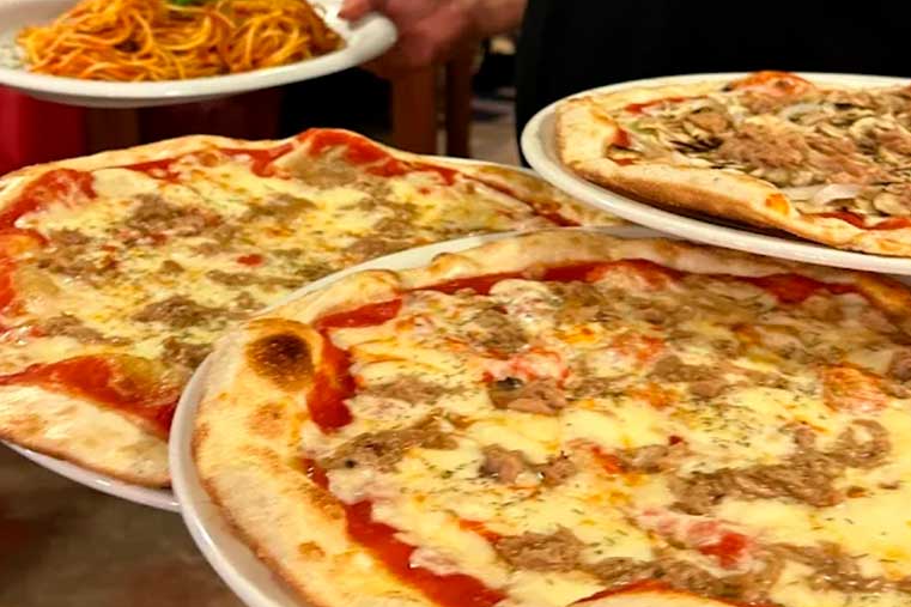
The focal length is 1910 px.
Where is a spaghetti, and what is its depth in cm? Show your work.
Position in the image: (176, 32)
Edge pixels: (20, 42), (329, 28)
Apparent size = sqrt((329 - 20)^2 + (42 - 28)^2) = 309 px
Real size ≈ 19.9 cm
Depth = focal length * real size / apparent size = 1910 * 19.9 / 309 = 123.0 cm
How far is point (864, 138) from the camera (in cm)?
90.8
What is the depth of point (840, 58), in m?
1.06
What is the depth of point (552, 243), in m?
0.85
